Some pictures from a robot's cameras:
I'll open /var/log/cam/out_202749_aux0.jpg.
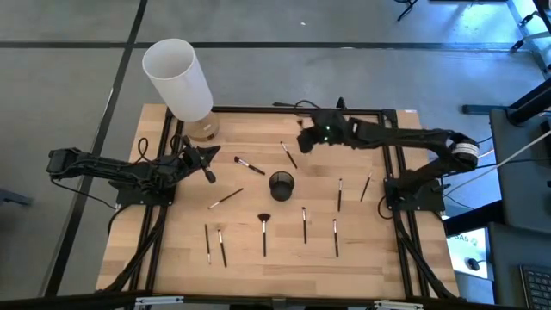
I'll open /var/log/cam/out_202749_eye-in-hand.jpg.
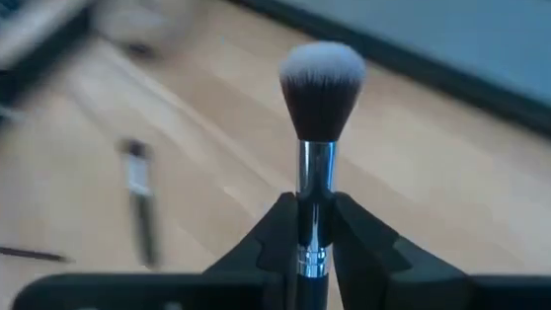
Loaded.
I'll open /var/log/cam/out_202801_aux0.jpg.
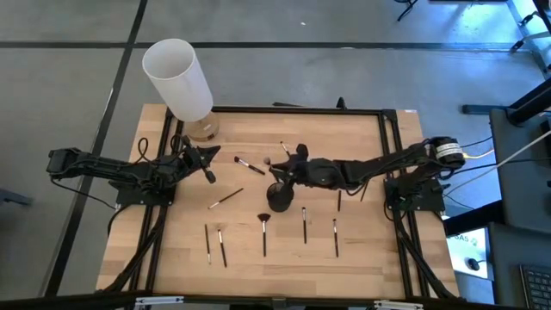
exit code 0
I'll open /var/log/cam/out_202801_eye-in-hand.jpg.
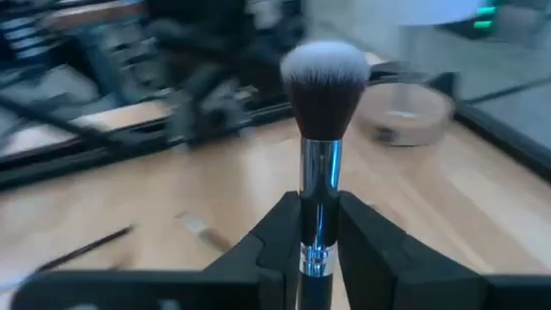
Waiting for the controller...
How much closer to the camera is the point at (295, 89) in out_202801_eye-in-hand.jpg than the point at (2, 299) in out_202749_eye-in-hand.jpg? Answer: 22.3 centimetres
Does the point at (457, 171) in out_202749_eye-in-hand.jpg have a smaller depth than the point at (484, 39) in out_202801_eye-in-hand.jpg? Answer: yes
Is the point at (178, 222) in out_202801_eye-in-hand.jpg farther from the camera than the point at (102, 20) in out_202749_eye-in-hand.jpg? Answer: no
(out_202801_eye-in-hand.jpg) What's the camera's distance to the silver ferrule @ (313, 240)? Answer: 9.9 centimetres
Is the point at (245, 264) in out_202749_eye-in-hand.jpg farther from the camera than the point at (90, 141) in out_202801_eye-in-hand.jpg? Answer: no
